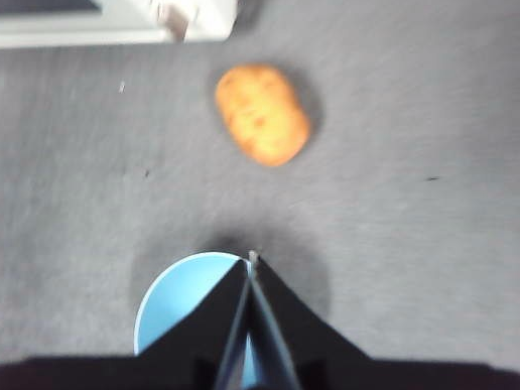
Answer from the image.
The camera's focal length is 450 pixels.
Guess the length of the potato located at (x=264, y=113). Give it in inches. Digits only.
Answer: 3
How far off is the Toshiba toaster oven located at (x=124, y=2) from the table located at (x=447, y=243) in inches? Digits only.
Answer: 12
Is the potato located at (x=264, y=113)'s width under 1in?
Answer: No.
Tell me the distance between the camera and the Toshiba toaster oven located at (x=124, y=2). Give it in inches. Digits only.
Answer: 14
